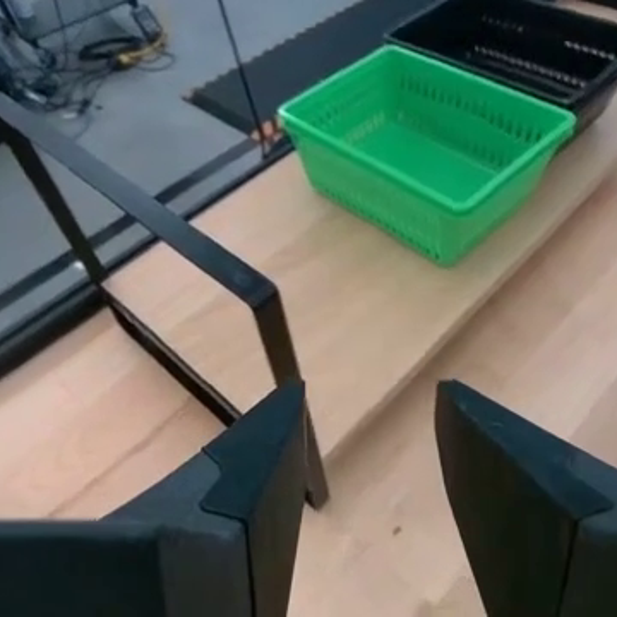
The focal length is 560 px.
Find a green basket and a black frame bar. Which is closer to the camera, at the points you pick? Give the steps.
Green basket: pixel (427, 144), depth ≈ 41.8 cm
Black frame bar: pixel (31, 136), depth ≈ 24.3 cm
Compare the depths: 24.3 < 41.8
Closer: black frame bar
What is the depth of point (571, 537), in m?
0.059
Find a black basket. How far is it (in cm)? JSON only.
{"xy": [561, 53], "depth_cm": 43.0}
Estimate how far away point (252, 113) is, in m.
2.262
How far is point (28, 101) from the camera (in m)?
2.431
